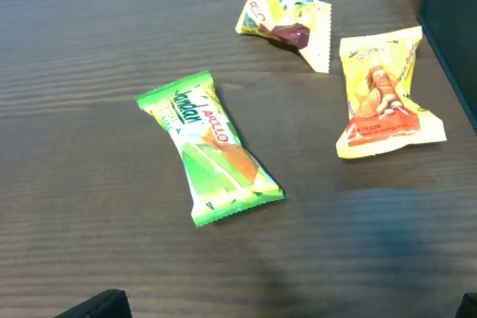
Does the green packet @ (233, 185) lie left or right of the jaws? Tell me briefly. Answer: The green packet @ (233, 185)? left.
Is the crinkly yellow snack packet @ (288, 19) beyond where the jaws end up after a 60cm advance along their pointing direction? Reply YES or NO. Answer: NO.
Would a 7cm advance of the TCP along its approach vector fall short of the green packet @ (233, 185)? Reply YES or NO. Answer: YES.
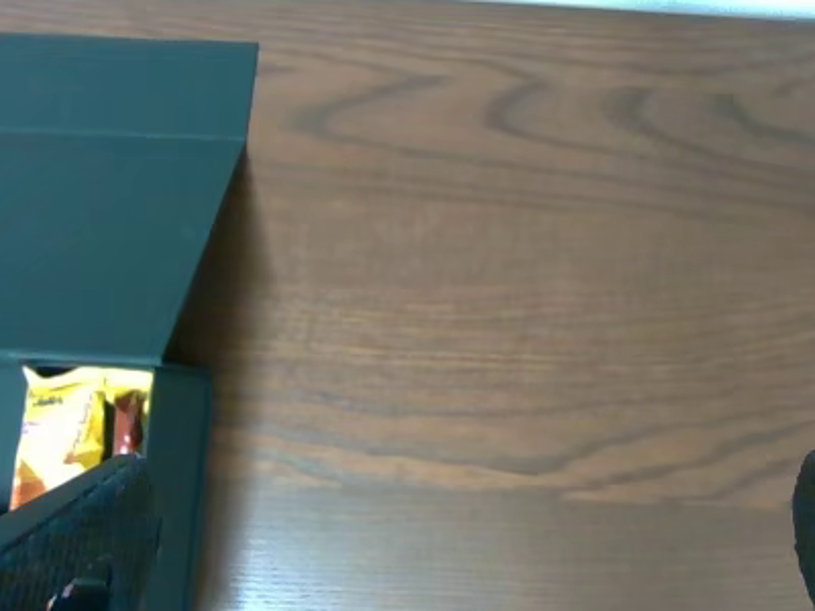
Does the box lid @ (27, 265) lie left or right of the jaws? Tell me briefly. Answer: The box lid @ (27, 265)? left.
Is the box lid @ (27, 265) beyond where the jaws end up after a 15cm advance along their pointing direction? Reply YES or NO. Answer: YES.
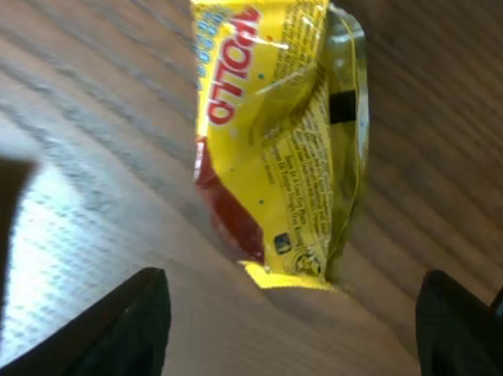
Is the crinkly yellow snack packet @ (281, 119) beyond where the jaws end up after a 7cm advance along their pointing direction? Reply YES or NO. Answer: NO.
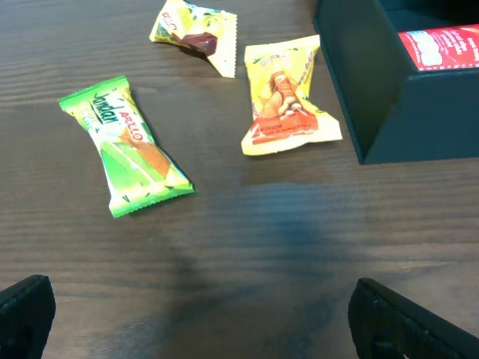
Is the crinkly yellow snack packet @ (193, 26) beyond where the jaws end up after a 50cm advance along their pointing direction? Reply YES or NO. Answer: NO.
